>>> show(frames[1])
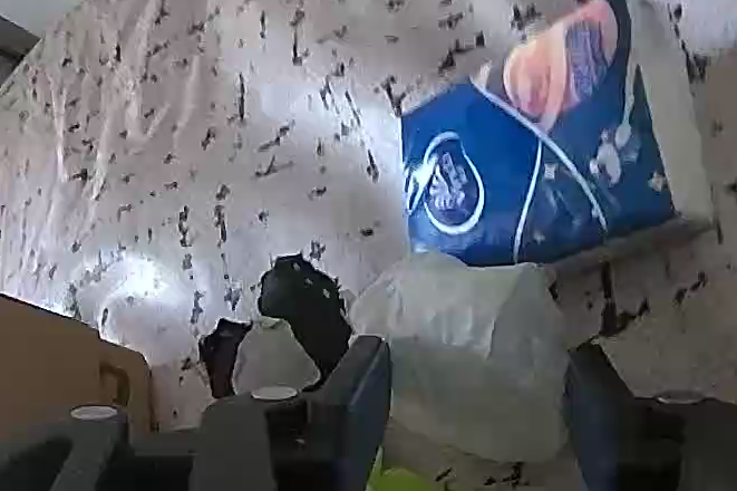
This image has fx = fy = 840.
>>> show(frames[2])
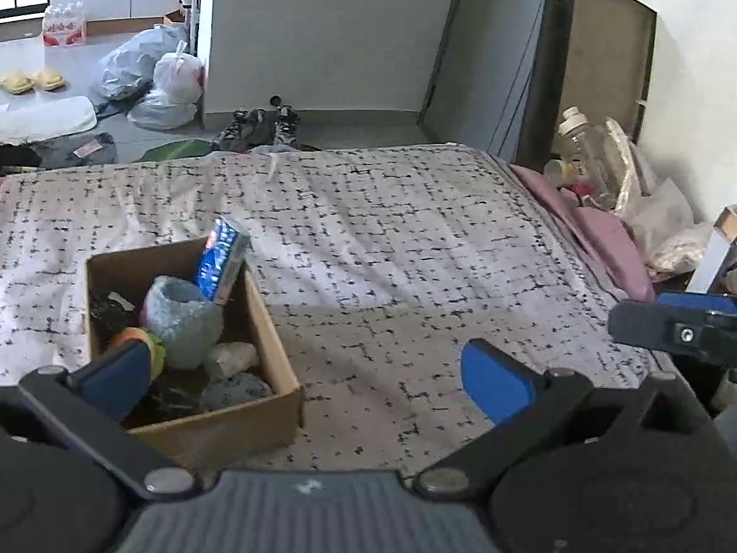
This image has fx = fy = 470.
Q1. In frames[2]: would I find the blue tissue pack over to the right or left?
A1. left

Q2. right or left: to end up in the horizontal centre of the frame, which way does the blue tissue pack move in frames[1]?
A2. left

